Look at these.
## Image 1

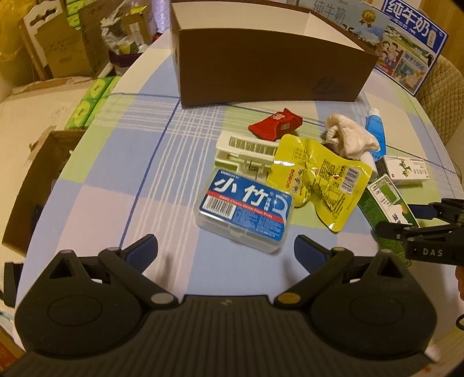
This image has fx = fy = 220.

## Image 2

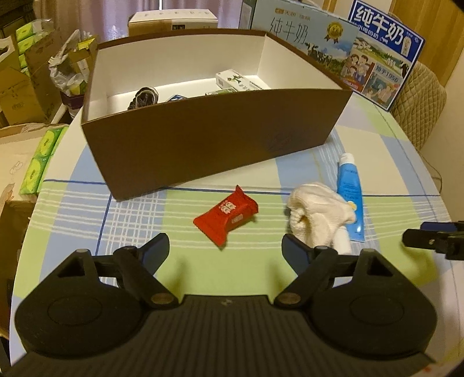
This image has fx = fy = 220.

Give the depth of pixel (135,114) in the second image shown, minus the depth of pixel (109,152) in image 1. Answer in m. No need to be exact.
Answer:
-0.08 m
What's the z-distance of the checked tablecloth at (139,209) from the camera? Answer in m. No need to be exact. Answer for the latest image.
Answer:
0.24 m
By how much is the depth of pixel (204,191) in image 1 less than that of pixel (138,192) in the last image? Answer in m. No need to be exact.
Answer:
0.05 m
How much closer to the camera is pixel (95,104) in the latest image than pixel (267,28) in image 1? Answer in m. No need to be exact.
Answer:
0.20 m
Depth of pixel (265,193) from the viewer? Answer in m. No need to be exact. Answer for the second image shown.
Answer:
0.28 m
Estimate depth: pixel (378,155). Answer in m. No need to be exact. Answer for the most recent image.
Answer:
0.37 m
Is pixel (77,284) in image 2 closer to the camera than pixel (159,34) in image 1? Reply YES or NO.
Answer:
YES
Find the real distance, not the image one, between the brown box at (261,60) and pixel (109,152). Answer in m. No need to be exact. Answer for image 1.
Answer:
0.23 m
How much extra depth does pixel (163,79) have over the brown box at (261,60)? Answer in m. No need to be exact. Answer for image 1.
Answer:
0.08 m
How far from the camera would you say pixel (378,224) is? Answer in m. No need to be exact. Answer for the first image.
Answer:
0.20 m
